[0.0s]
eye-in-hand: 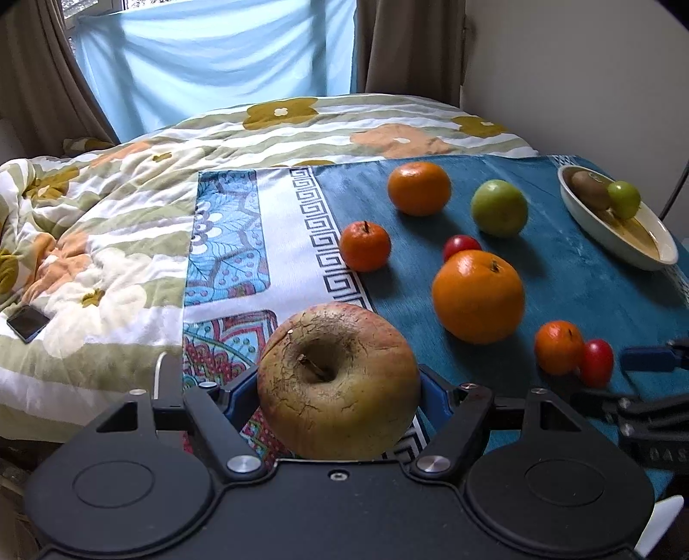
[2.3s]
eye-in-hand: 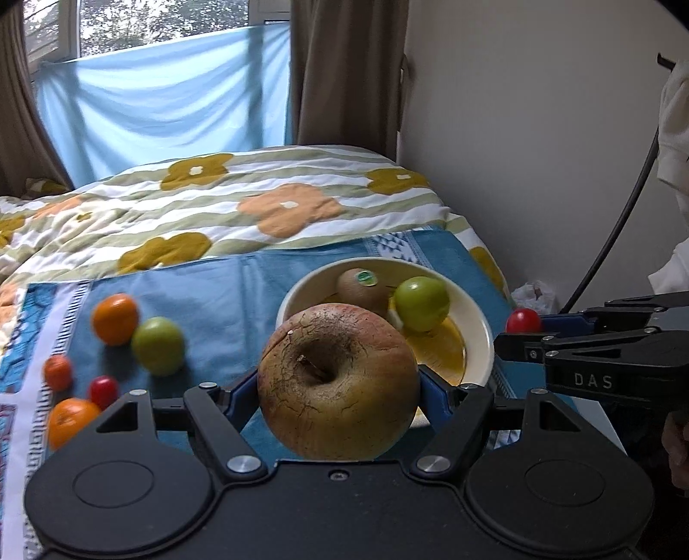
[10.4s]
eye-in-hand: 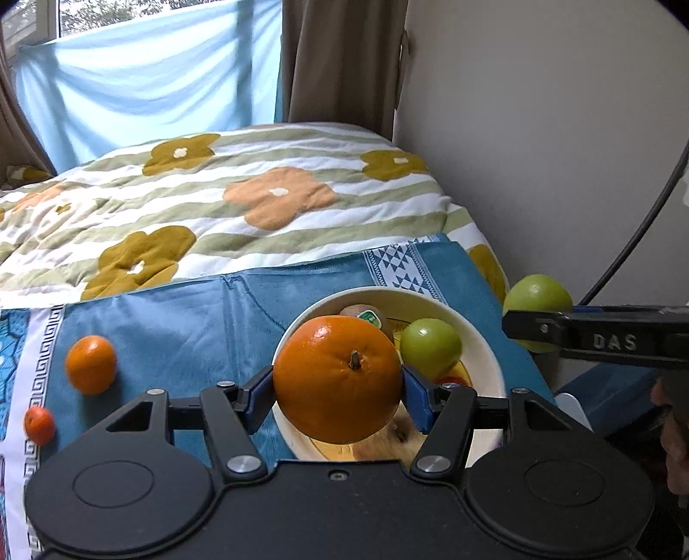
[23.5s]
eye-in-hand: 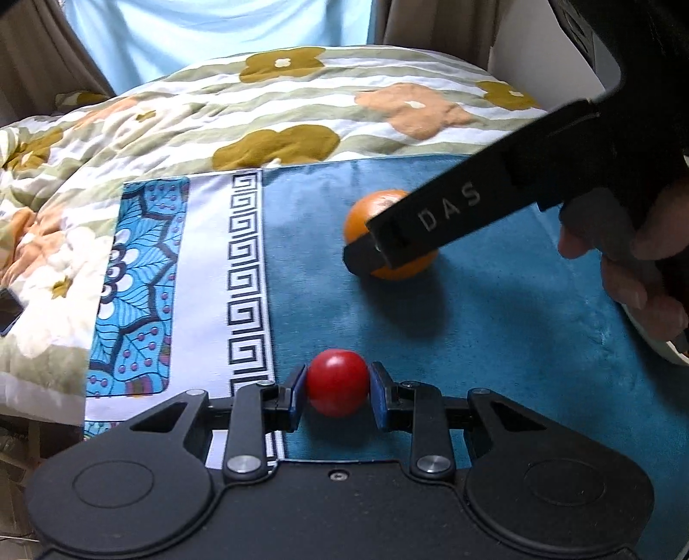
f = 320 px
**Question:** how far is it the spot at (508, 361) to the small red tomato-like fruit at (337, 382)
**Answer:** 11.4 centimeters.

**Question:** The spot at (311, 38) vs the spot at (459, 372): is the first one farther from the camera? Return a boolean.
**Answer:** True

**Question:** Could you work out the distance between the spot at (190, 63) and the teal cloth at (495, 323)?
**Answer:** 150.9 centimeters.

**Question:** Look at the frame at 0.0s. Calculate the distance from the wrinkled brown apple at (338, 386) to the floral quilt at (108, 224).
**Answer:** 80.1 centimeters.

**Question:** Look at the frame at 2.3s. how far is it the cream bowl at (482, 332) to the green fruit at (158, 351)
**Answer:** 30.1 centimeters.

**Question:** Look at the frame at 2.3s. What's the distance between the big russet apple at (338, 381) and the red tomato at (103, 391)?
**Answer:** 24.0 centimeters.

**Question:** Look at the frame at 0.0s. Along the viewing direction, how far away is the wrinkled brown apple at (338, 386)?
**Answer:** 11.3 centimeters.

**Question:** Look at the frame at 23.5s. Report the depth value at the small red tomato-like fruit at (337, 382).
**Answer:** 13.3 centimeters.

